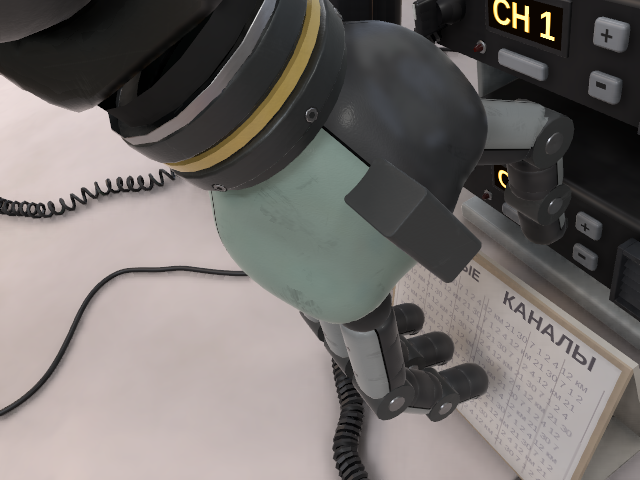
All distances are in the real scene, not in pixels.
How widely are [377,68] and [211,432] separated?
0.891 feet

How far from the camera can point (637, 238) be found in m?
0.244

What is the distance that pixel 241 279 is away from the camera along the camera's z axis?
17.06 inches

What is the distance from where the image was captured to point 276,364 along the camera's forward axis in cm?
36.4

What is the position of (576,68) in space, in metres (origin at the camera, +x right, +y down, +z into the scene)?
(0.108, -0.072, 0.227)

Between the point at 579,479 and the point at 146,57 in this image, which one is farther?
the point at 579,479

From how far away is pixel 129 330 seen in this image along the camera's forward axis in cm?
42.3

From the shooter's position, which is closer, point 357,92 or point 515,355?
point 357,92

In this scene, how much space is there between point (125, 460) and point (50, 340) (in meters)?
0.148

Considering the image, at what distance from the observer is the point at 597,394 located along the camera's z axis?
21.7cm

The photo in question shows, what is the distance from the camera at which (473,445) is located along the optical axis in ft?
0.962

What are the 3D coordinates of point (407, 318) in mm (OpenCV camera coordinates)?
(43, 39, 265)

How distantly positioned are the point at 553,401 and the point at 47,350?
14.64 inches

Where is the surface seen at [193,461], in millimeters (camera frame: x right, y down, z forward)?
(-77, 134, 327)

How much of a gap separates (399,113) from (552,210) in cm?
11.9

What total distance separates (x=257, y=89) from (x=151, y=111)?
0.024 meters

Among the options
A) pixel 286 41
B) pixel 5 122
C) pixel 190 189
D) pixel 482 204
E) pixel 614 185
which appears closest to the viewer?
pixel 286 41

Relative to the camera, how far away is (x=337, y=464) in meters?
0.292

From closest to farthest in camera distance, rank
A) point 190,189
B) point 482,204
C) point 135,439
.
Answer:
point 135,439
point 482,204
point 190,189

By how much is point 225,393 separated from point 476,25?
267mm

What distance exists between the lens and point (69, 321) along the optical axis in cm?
44.7

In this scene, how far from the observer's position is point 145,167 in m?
0.604

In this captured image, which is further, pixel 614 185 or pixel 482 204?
pixel 482 204
